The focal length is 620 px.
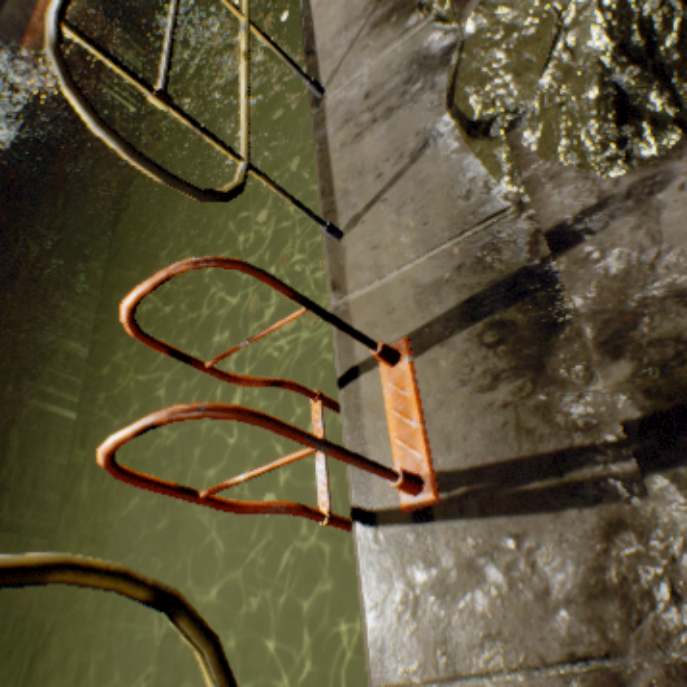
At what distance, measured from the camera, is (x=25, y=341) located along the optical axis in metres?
12.1

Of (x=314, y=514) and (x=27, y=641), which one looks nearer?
(x=314, y=514)

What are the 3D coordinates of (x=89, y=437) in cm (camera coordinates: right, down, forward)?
(-509, 182, 1223)

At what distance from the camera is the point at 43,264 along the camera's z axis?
1310 cm

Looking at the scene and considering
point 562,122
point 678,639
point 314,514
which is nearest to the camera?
point 678,639

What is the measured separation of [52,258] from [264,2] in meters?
9.11

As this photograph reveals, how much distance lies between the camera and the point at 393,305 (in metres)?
2.19

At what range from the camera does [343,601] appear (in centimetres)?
828

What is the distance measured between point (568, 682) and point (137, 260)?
47.5ft

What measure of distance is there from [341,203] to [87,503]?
1067cm

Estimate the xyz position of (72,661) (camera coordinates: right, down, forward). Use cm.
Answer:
(-436, 498, 1014)

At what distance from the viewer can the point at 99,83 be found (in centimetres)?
1698

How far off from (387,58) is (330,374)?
23.4 ft

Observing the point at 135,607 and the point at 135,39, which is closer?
the point at 135,607

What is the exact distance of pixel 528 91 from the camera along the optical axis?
198 centimetres

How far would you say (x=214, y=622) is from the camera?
944 centimetres

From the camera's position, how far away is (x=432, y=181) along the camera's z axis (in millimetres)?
2298

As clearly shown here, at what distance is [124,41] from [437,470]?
2122 centimetres

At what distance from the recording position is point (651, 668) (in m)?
1.37

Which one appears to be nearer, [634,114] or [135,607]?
[634,114]

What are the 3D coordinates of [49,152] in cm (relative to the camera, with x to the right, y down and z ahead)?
(-747, -485, 1469)

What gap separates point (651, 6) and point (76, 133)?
16703mm

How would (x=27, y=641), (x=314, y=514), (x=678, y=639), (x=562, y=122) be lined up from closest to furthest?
(x=678, y=639), (x=562, y=122), (x=314, y=514), (x=27, y=641)
